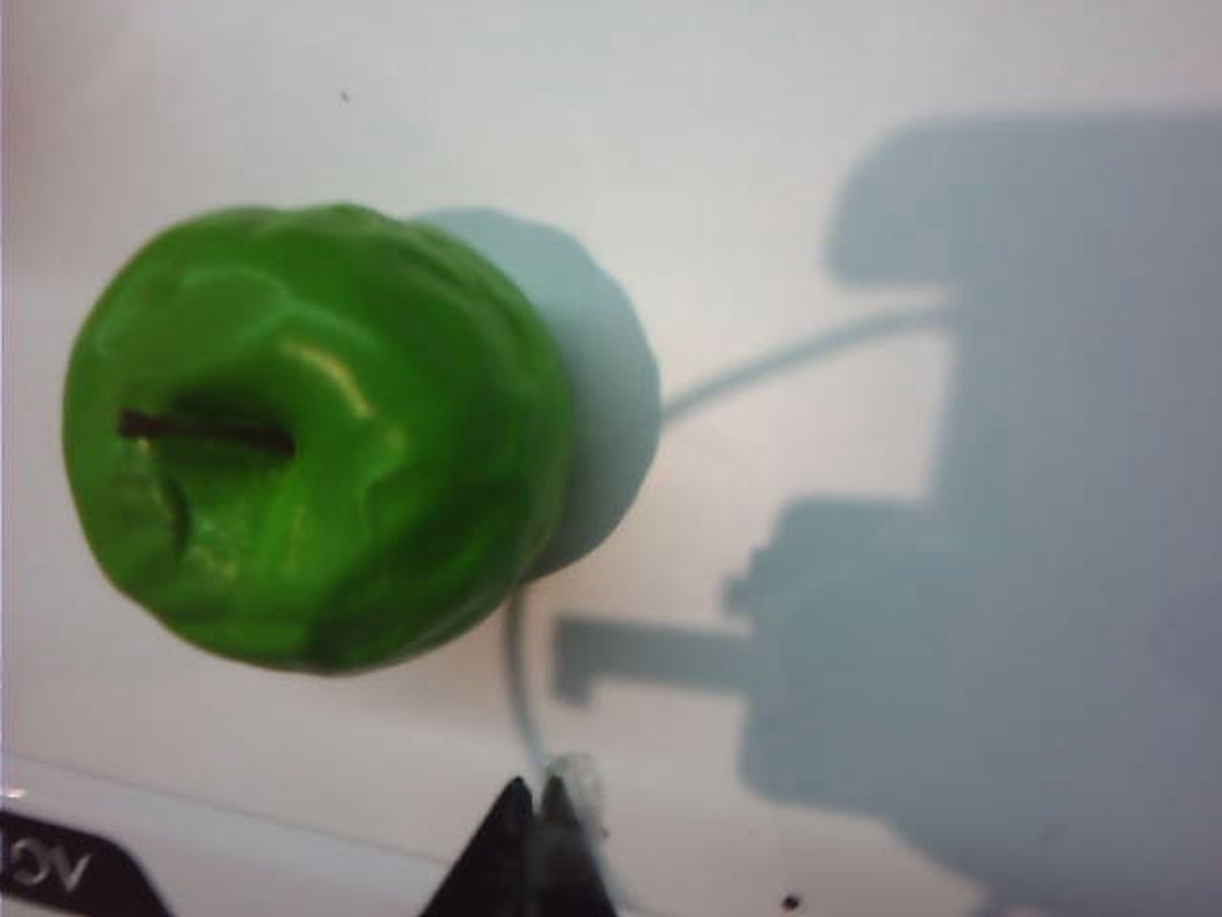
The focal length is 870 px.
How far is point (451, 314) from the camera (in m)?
0.127
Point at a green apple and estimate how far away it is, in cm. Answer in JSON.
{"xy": [316, 436], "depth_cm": 12.0}
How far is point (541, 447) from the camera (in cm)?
13.7
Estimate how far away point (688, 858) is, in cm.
18.7
